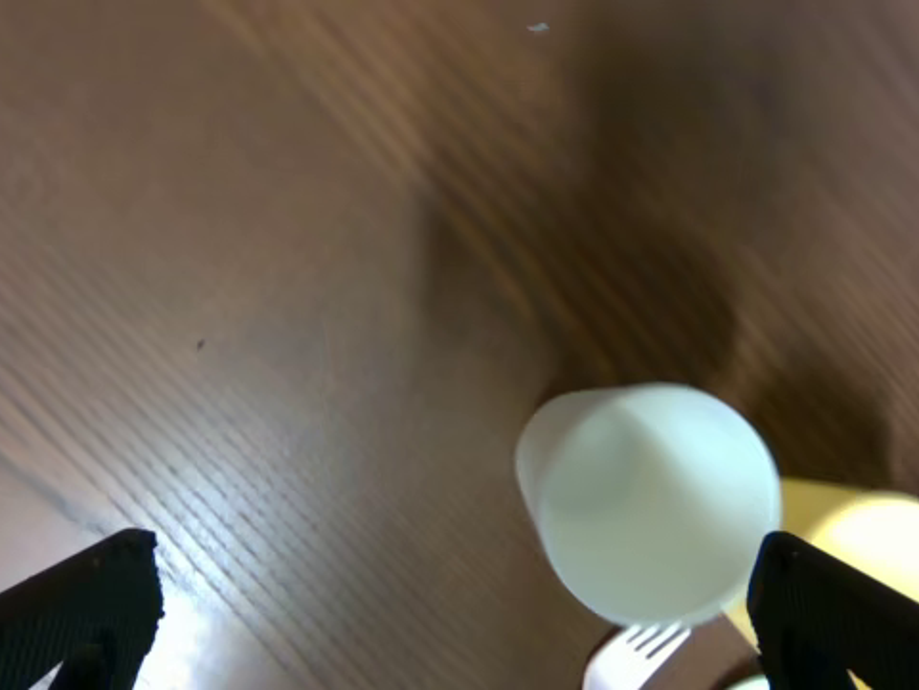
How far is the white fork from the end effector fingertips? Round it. approximately 9 inches
